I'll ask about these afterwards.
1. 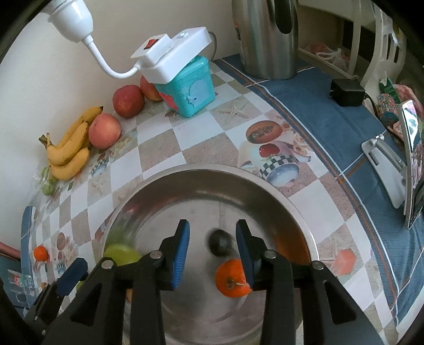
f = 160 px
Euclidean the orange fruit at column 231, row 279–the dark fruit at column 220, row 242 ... 4.8cm
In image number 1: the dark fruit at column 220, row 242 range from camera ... 16.0cm
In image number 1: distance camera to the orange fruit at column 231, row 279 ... 11.5cm
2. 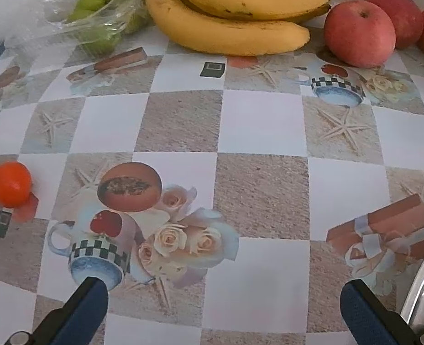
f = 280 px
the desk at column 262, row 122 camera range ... 21.5cm
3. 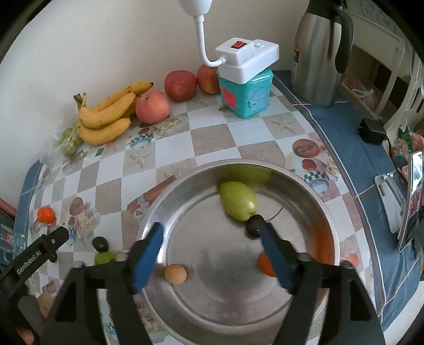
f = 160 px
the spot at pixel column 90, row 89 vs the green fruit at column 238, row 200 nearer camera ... The green fruit at column 238, row 200
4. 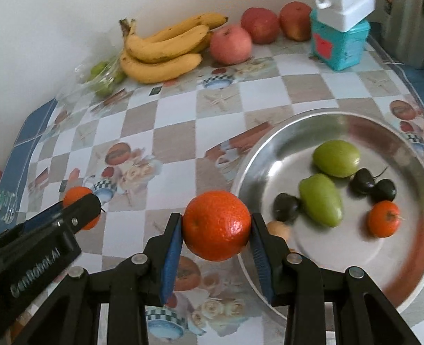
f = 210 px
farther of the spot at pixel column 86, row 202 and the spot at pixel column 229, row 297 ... The spot at pixel column 229, row 297
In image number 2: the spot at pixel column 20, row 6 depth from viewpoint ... 32.8cm
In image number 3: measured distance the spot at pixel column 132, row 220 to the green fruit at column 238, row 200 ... 15.4cm
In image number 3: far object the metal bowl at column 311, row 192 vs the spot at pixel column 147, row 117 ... The spot at pixel column 147, row 117
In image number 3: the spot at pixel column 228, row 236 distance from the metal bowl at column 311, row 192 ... 11.3cm
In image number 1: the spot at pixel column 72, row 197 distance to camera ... 25.0cm
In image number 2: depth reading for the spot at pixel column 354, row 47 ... 21.5cm
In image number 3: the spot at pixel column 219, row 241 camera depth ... 18.8cm
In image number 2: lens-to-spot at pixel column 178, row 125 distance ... 22.2cm
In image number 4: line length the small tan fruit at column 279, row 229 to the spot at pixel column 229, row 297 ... 8.3cm
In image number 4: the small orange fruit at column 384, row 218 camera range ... 14.6cm
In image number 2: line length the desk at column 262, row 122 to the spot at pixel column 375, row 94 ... 11.7cm
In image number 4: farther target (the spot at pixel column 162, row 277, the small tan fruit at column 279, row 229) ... The small tan fruit at column 279, row 229
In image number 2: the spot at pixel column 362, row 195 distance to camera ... 18.1cm
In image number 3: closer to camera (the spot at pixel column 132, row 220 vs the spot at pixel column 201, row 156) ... The spot at pixel column 132, row 220
